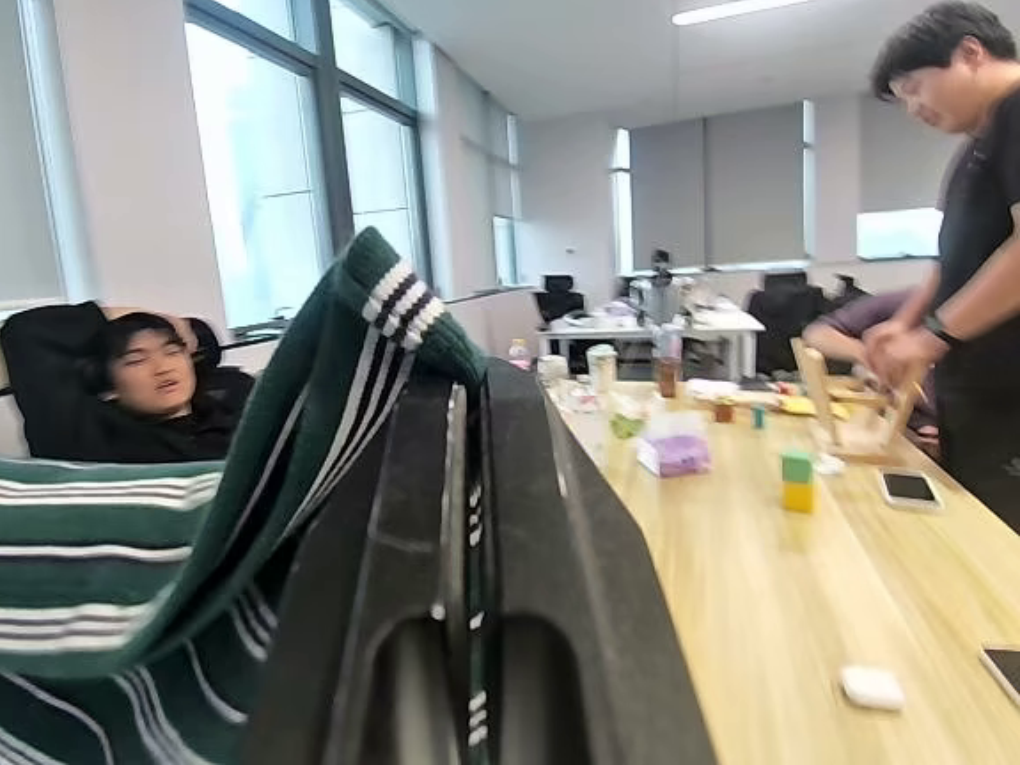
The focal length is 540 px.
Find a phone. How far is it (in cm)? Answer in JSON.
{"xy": [907, 488], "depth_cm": 85.8}
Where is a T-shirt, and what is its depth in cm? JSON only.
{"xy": [981, 192], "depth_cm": 91.6}
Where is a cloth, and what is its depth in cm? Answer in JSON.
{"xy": [84, 613], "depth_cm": 10.6}
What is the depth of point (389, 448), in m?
0.069
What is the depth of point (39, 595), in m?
0.108
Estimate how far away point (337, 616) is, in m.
0.058
